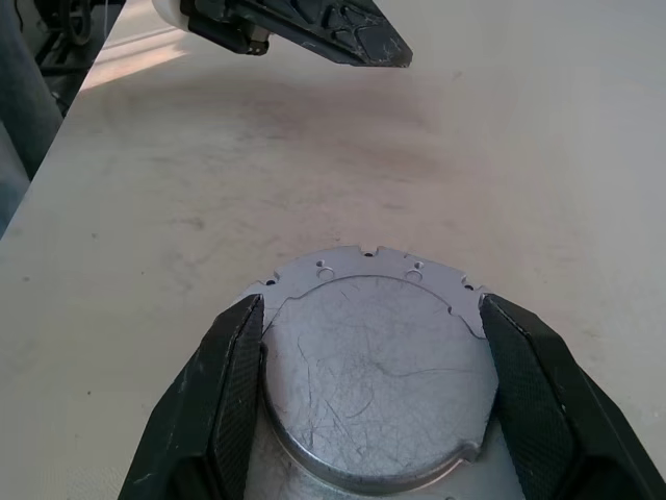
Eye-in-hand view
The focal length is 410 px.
What's the camera-distance offset of the point at (301, 196) beyond the lid seen at (376, 375) (inches)? Format: JSON Answer: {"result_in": 3.0}
Which has the larger distance to the camera, the point at (336, 323) or the point at (247, 179)? Format: JSON Answer: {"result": "point at (247, 179)"}
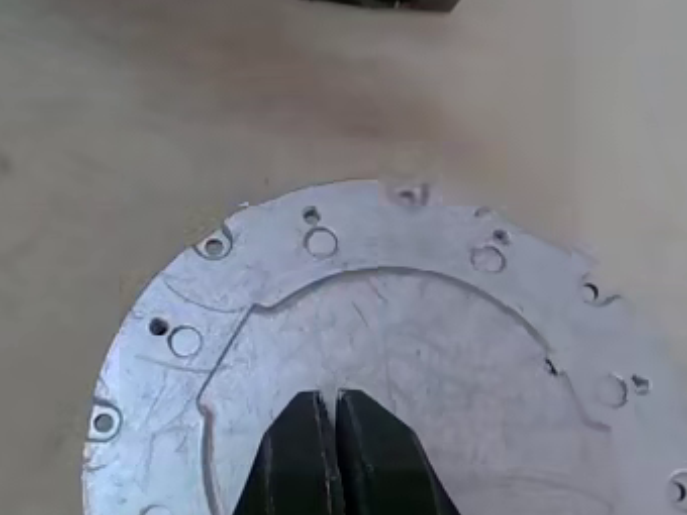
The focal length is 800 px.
What's the camera-distance offset of the lid seen at (471, 352) beyond the point at (393, 451) (inches)? Format: JSON Answer: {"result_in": 1.4}
Which has the larger distance to the camera, the point at (374, 467) or the point at (562, 479)? Format: JSON Answer: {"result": "point at (562, 479)"}
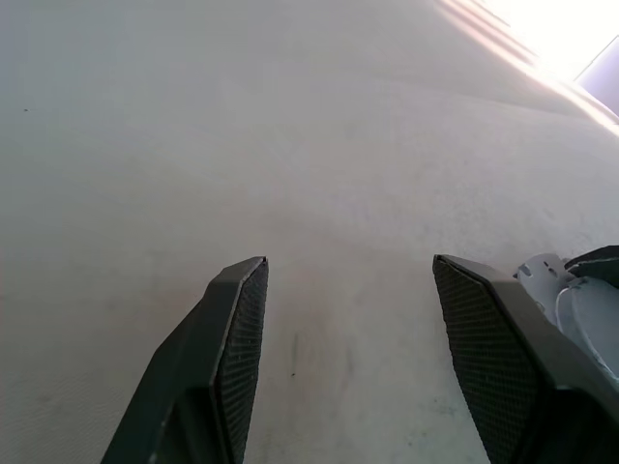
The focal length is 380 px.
What's the camera-distance offset of the lid seen at (584, 309) beyond the point at (392, 420) (inches)? Format: JSON Answer: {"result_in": 1.7}
Which has the larger distance to the camera, the point at (296, 190) or the point at (488, 308)? Format: JSON Answer: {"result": "point at (296, 190)"}
